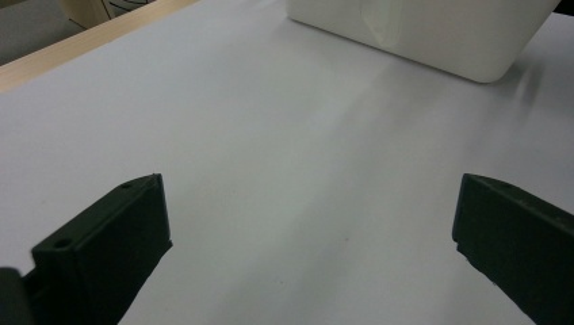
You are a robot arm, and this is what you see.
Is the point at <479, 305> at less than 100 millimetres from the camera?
no

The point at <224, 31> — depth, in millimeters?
375

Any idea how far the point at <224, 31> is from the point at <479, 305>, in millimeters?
378

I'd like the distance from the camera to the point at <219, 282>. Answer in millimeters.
180

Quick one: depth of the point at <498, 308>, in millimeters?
173

